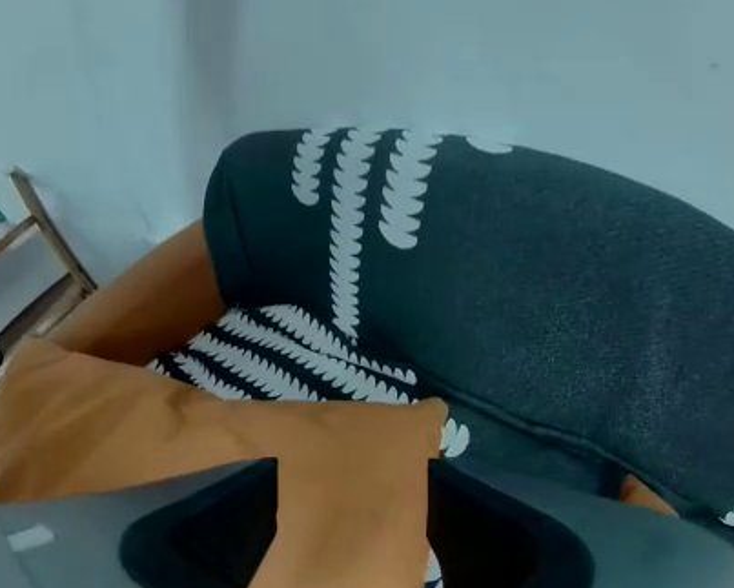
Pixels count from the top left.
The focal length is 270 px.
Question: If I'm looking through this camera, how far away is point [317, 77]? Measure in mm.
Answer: About 300 mm.

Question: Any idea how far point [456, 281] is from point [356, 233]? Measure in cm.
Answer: About 12.4 cm.

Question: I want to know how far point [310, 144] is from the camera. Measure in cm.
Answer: About 31.7 cm.

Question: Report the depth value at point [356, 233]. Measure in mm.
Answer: About 314 mm.

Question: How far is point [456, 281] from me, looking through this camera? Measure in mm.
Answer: About 272 mm.

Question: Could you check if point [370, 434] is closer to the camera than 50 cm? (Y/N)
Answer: Y.

